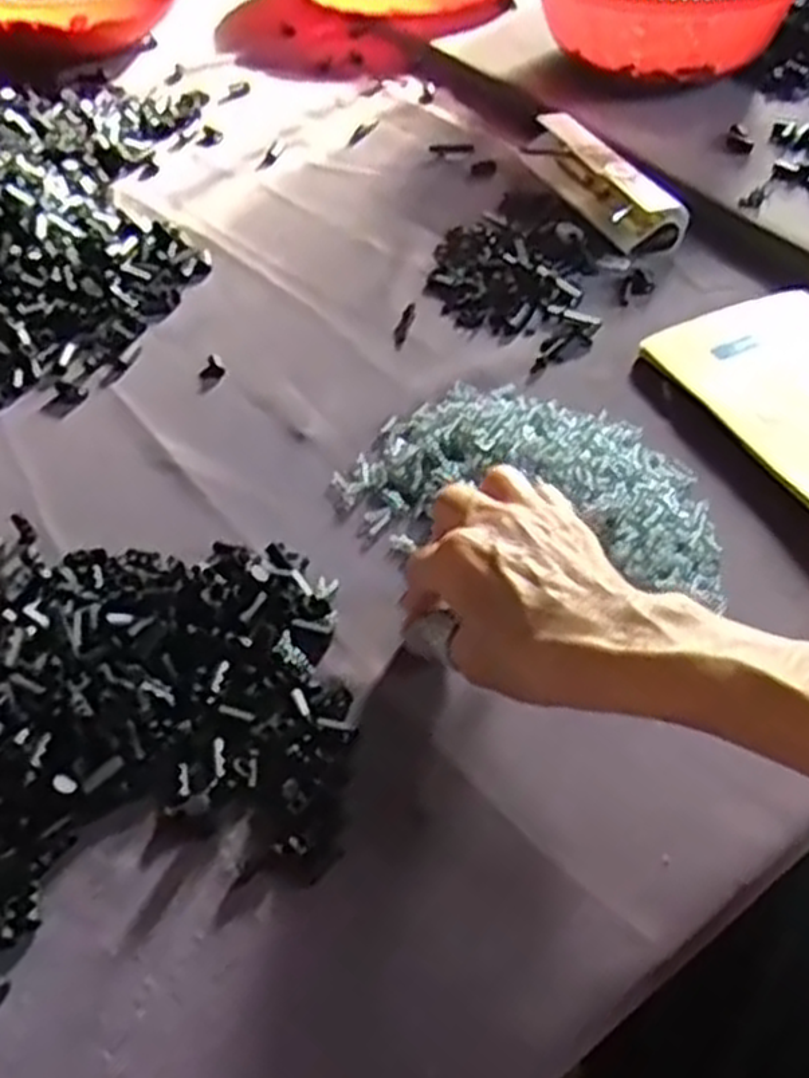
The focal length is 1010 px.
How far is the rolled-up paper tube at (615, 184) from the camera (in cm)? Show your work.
Edge pixels: (536, 119), (683, 239)
True size: about 13.1 cm
Size in the image = sqrt((683 - 536)^2 + (239 - 119)^2) = 190 px
Distance = focal length * true size / size in the image = 1010 * 13.1 / 190 = 69.6 cm
